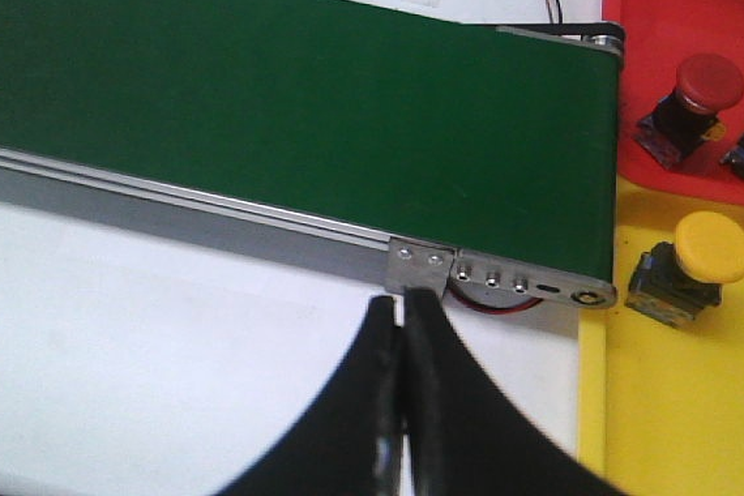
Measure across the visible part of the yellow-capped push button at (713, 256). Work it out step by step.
Actual size ~ 3.7 cm
Edges: (713, 212), (713, 282)
Size in the image = 282 - 212 = 70 px
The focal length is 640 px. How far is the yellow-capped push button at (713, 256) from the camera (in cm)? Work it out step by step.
Distance from the camera = focal length * actual size / size in the image = 640 * 3.7 / 70 = 33.8 cm
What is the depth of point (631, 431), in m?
0.342
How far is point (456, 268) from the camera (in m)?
0.321
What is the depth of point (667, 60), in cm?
47.5
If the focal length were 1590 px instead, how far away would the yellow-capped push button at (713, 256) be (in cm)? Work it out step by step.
Distance from the camera = focal length * actual size / size in the image = 1590 * 3.7 / 70 = 84.0 cm
